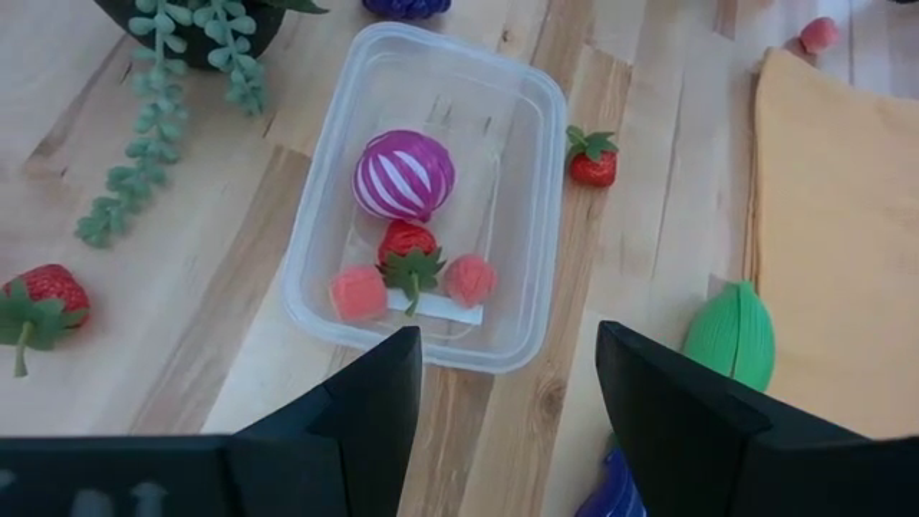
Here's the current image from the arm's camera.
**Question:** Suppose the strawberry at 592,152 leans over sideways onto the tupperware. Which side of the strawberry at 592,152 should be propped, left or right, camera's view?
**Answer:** Left.

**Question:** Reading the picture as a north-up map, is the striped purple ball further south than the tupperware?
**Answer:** Yes.

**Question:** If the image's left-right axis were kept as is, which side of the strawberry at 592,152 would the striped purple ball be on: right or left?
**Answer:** Left.

